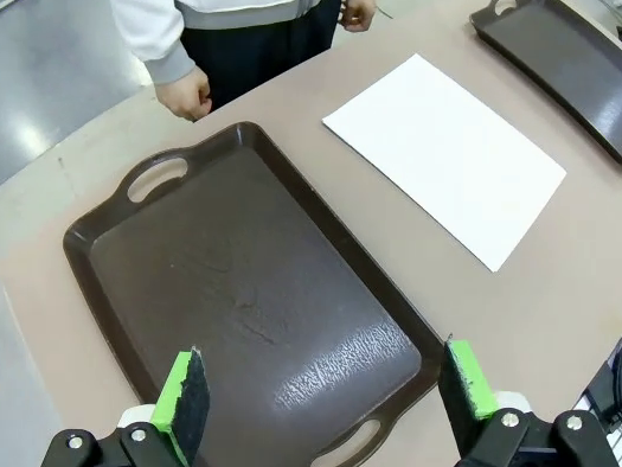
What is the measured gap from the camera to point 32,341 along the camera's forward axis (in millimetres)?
438

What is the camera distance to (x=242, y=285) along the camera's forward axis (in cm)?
46.9

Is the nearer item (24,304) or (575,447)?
(575,447)

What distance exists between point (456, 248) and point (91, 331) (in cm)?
44.4

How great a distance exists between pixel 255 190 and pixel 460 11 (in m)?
0.526

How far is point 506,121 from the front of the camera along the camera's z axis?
0.581m

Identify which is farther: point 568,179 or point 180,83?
point 180,83

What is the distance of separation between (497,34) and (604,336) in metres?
0.530

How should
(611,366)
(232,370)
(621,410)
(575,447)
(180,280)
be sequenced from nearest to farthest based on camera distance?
(575,447), (232,370), (180,280), (621,410), (611,366)

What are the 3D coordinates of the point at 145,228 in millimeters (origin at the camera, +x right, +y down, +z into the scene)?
(-201, -6, 493)

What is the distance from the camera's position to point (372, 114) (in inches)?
22.64

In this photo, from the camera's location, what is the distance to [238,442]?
0.399 meters

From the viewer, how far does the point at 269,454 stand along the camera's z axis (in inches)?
15.51

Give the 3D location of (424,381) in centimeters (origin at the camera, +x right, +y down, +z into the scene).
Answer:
(11.8, 15.4, 41.8)

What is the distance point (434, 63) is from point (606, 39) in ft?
1.375

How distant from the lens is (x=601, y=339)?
449 millimetres

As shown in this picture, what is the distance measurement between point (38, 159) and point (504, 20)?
1817 mm

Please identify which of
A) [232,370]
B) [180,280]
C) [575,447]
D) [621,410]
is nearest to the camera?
[575,447]

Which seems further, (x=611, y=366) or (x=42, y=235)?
(x=611, y=366)

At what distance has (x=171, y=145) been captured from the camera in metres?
0.547

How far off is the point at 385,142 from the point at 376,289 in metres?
0.206

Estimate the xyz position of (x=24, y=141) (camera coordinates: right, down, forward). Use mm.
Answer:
(-1328, -420, 1644)

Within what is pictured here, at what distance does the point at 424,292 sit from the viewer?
47.3cm
